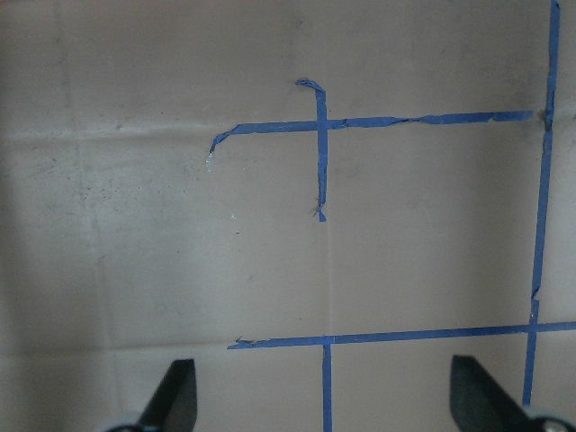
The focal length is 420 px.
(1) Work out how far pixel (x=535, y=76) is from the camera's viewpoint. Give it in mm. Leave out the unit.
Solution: 426
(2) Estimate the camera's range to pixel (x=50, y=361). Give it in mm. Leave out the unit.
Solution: 474
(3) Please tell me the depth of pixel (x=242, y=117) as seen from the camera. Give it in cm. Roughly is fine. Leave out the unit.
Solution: 43
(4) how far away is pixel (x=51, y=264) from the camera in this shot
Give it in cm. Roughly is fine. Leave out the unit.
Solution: 45
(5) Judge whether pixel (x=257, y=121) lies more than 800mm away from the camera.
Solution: No
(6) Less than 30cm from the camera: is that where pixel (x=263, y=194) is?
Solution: No
